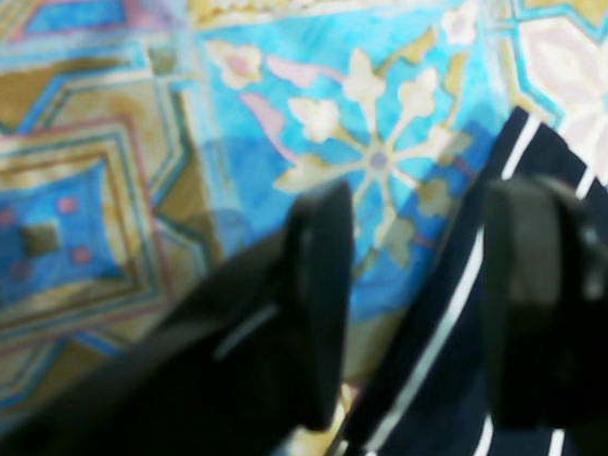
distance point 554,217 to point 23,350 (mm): 134
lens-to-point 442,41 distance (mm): 183
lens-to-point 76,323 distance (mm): 164
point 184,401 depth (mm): 77
